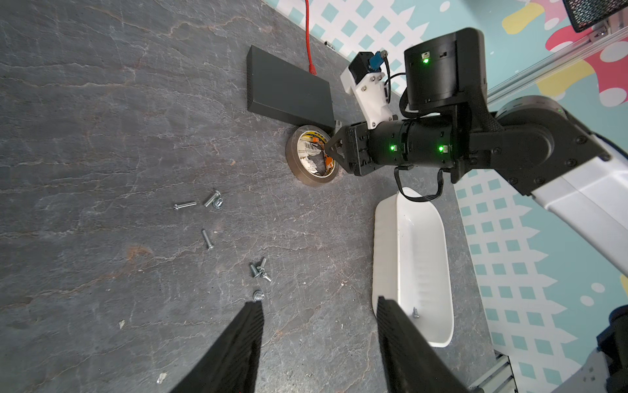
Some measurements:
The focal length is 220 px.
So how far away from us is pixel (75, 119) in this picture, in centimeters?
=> 21.6
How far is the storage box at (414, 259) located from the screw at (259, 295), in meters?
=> 0.352
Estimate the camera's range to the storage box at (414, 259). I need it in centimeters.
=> 47.6
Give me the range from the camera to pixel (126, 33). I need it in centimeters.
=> 26.5
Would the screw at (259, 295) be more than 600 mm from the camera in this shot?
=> Nope
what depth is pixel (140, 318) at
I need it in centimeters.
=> 20.4
